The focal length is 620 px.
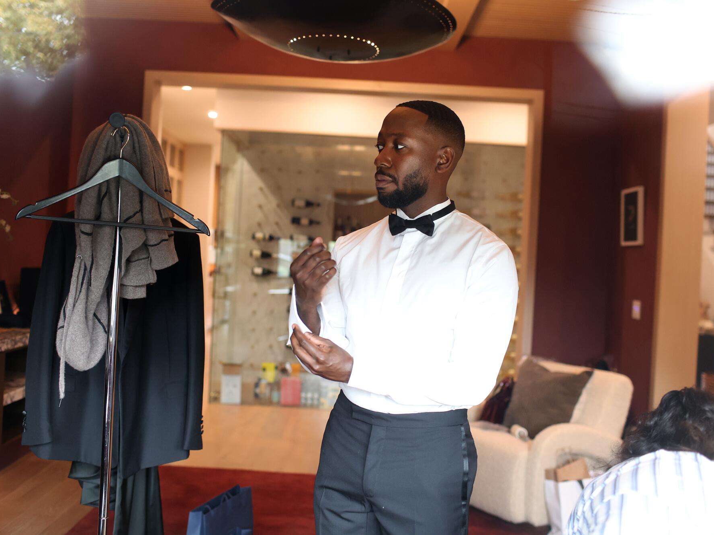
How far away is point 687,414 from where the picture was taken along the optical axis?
1.26m

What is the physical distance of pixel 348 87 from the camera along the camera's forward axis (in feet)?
15.0

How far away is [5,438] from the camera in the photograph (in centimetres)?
350

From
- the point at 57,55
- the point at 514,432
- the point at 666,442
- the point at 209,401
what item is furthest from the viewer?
the point at 209,401

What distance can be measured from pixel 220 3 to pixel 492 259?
0.88 meters

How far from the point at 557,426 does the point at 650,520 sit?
7.16 ft

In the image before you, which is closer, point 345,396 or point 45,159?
point 345,396

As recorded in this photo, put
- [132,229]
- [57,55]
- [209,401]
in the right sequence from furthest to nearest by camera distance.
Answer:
[209,401]
[57,55]
[132,229]

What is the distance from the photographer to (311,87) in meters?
4.59

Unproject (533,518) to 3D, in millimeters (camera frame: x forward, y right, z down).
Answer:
(3147, 899, 1279)

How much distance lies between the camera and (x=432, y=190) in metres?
1.57

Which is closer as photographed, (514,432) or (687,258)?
(514,432)

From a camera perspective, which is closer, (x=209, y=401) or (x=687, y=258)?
(x=687, y=258)

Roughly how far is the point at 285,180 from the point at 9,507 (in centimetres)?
384

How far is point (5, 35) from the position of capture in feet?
10.8

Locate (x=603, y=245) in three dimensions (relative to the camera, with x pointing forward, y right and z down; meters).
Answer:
(4.76, 1.89, -0.17)

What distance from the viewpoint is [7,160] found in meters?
3.77

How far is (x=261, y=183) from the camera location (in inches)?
244

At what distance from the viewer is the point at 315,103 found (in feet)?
19.8

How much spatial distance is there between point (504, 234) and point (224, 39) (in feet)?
10.7

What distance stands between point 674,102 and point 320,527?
3792 millimetres

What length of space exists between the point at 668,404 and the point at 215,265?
208 inches

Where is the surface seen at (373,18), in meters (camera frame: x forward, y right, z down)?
(1.45, 0.04, -0.59)
